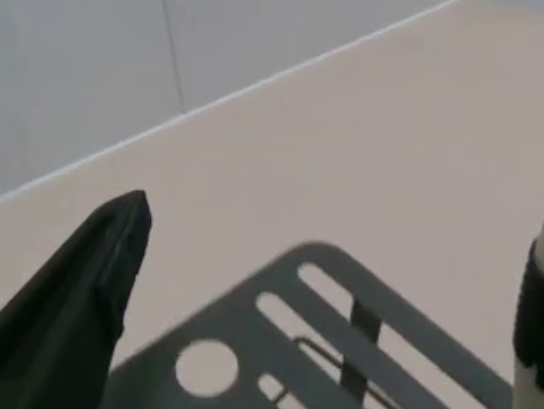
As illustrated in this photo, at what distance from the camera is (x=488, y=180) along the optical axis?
55.6 centimetres

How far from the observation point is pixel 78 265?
10.6 centimetres

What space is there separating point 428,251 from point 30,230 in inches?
13.31

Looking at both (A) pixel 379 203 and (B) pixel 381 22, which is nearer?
(A) pixel 379 203

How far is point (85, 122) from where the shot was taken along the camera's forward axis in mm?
555

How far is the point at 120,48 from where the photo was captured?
21.39 inches

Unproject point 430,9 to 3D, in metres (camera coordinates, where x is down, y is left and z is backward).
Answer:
(-0.293, -0.240, -0.873)

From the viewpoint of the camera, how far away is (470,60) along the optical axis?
732mm

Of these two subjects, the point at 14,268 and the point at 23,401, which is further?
the point at 14,268

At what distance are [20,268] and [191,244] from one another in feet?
0.44

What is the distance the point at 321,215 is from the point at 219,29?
0.23 meters

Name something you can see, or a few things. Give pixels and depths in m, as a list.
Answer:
- rack [296, 376]: 0.152 m

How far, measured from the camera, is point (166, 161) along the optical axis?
1.900ft

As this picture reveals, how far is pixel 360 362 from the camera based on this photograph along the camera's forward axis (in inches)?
6.18

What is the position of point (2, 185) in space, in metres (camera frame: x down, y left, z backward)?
(-0.014, 0.236, -0.530)

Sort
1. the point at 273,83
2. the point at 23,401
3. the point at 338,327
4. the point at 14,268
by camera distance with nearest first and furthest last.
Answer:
1. the point at 23,401
2. the point at 338,327
3. the point at 14,268
4. the point at 273,83

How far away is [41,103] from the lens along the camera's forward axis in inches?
20.46

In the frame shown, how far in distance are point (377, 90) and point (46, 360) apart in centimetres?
64.0
